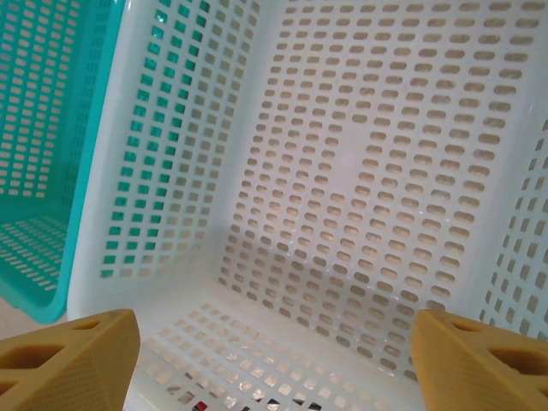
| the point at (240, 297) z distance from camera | 10.9 inches |
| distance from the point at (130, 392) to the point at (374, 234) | 7.0 inches |
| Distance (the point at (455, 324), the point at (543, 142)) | 5.5 inches |
